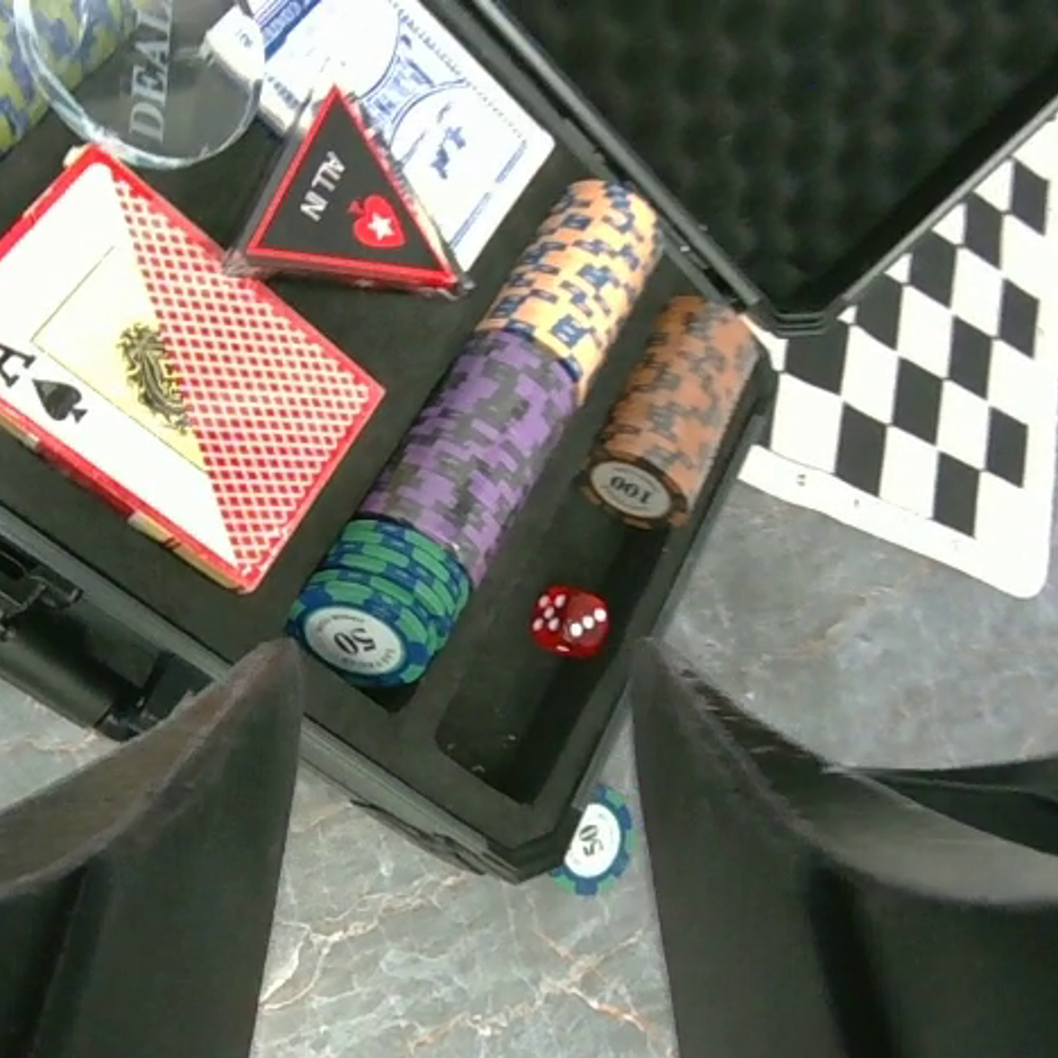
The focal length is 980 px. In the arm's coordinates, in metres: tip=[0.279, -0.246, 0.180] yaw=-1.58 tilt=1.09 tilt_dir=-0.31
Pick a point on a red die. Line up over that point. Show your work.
Red die: pixel (573, 616)
Where the gripper would land: (190, 671)
Error right in the image ≈ 0.101 m
Error up in the image ≈ 0.016 m
Image right, in the arm's axes = (cos(yaw), sin(yaw)) = (cos(-1.58), sin(-1.58)) = (-0.009, -1.000)
Image up, in the arm's axes = (-sin(yaw), cos(yaw)) = (1.000, -0.009)
Move = error right × image right + error up × image up = 0.101 × (-0.009, -1.000) + 0.016 × (1.000, -0.009) = (0.015, -0.101) m
Target = tip + move = (0.279, -0.246) + (0.015, -0.101) = (0.294, -0.347) m
Distance to move = √(0.015² + (-0.101)²) = 0.102 m
Lined up before moving (within 0.02 m)? 0.102 ≥ 0.02, so no
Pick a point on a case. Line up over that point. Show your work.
Case: pixel (799, 152)
Where the gripper would land: (190, 671)
Error right in the image ≈ 0.190 m
Error up in the image ≈ 0.183 m
Image right, in the arm's axes = (cos(yaw), sin(yaw)) = (cos(-1.58), sin(-1.58)) = (-0.009, -1.000)
Image up, in the arm's axes = (-sin(yaw), cos(yaw)) = (1.000, -0.009)
Move = error right × image right + error up × image up = 0.190 × (-0.009, -1.000) + 0.183 × (1.000, -0.009) = (0.181, -0.192) m
Target = tip + move = (0.279, -0.246) + (0.181, -0.192) = (0.460, -0.438) m
Distance to move = √(0.181² + (-0.192)²) = 0.264 m
Lined up before moving (within 0.02 m)? 0.264 ≥ 0.02, so no
